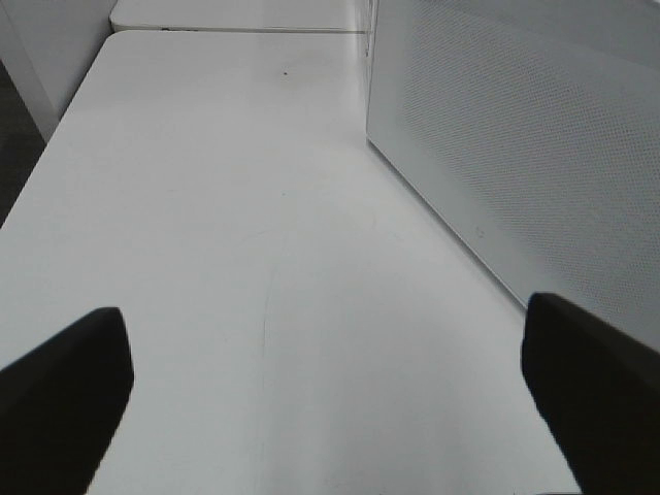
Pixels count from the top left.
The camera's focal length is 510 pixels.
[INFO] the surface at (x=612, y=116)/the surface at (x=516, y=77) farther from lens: The surface at (x=516, y=77)
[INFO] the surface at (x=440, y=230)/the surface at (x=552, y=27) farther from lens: The surface at (x=440, y=230)
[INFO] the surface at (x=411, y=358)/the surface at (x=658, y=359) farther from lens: The surface at (x=411, y=358)
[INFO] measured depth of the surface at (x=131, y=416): 14.2 in
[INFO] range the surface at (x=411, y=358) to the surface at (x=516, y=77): 8.4 in
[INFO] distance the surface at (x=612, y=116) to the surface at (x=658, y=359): 9.0 in
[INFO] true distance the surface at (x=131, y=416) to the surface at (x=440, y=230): 11.8 in
